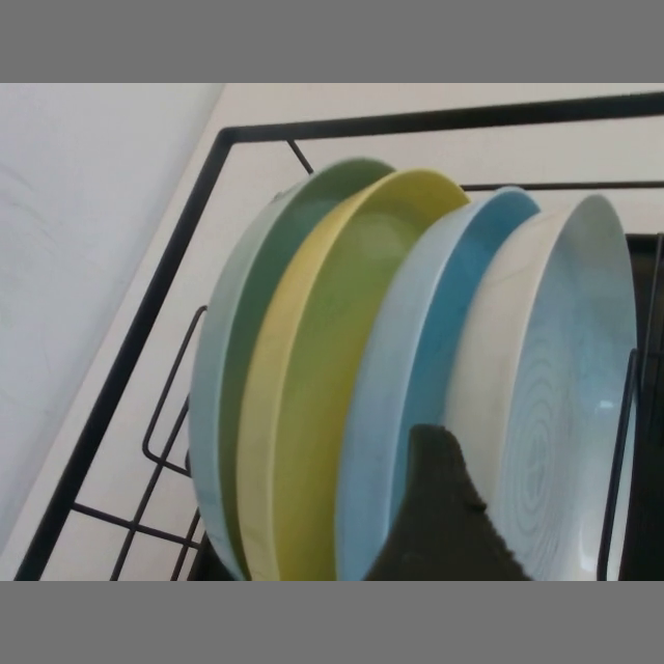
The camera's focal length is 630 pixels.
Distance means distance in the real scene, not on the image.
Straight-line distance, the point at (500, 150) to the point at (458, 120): 12.5 centimeters.
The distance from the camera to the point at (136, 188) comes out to 54.1 centimeters.
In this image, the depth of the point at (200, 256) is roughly 52.5 centimeters.
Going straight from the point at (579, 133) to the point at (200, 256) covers 29.9 centimeters.
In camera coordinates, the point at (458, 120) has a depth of 30.9 centimeters.
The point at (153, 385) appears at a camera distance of 48.6 centimeters.
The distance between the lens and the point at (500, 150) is 42.1 centimeters.
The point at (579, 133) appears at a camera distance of 39.7 centimeters.
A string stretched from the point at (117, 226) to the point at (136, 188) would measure 4.0 centimeters.
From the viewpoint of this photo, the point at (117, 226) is 52.6 centimeters away.
